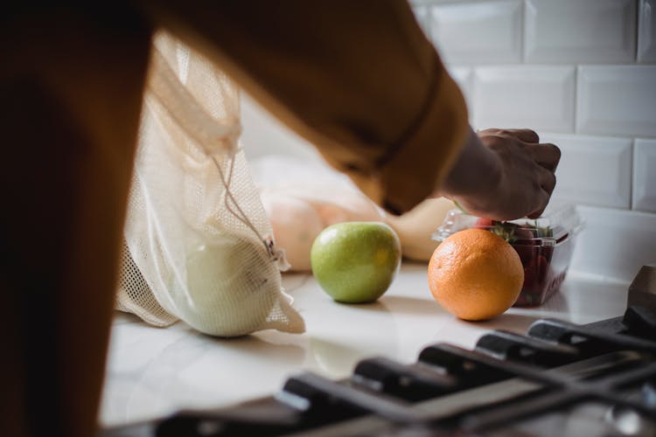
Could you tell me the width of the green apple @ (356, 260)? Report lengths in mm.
83
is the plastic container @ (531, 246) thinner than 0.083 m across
No
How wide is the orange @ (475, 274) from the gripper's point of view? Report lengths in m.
0.079
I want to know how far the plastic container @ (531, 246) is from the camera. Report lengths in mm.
1172
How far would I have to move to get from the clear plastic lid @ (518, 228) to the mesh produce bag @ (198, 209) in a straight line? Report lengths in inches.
12.1
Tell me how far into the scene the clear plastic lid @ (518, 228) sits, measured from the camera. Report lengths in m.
1.177
